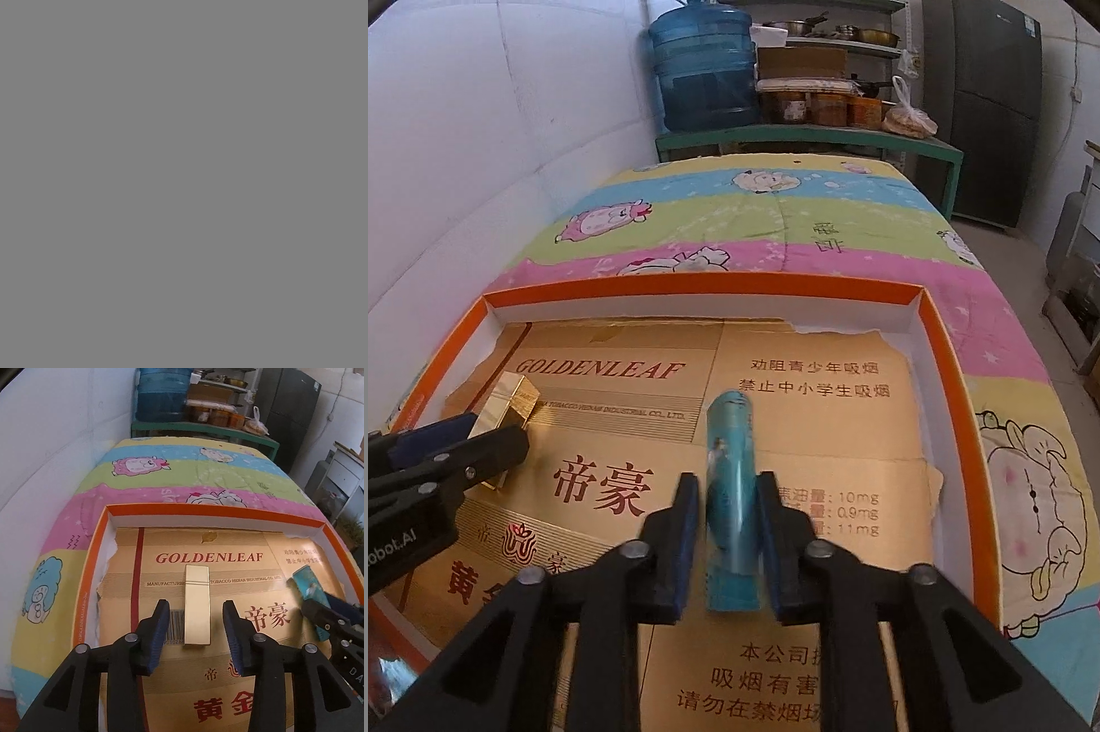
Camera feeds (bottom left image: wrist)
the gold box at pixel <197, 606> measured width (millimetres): 18
